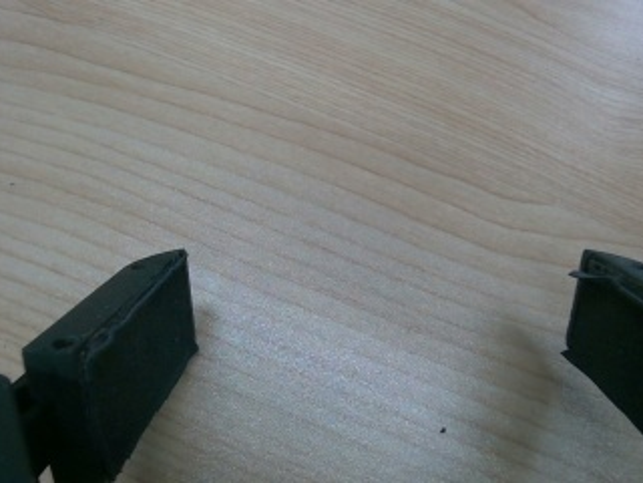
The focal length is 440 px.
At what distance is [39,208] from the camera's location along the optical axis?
0.116 m

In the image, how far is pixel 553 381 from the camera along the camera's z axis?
101 millimetres

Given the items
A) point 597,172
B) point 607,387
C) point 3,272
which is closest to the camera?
point 607,387

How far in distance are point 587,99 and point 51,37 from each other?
18.1cm

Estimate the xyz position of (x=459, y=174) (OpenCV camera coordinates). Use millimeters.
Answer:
(41, -20, 128)

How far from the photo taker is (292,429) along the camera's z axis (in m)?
0.094

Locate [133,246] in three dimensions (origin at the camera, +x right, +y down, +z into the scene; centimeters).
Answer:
(-4.7, 0.1, 11.2)

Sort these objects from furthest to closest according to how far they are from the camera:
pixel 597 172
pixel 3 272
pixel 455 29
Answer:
pixel 455 29
pixel 597 172
pixel 3 272

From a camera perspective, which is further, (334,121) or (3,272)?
(334,121)

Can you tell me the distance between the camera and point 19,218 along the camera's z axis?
0.375 feet

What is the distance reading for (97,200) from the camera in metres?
0.118

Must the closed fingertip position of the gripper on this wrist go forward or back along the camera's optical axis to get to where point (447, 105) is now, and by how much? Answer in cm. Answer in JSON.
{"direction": "forward", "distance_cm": 2.9}

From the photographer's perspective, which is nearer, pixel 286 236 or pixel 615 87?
pixel 286 236

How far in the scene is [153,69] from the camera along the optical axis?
141mm

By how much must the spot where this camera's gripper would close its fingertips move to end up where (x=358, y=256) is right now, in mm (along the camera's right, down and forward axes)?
(-5, -3, 2)

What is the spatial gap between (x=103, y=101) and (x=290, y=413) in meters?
0.106

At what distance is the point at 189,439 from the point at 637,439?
100mm

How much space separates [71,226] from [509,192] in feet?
0.394

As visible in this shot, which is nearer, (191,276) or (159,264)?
(159,264)

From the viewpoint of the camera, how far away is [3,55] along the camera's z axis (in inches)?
5.53

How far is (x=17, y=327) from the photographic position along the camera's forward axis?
0.334 ft

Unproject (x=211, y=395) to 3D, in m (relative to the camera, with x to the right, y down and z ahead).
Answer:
(-0.024, 0.034, 0.096)

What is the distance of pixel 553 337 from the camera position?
106 millimetres

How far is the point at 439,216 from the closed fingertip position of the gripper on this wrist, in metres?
0.025

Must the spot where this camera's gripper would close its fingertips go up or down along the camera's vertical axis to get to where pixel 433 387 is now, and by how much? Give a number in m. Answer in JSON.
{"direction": "down", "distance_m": 0.027}

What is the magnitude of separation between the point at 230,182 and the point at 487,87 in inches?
3.64

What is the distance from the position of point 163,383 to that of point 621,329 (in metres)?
0.079
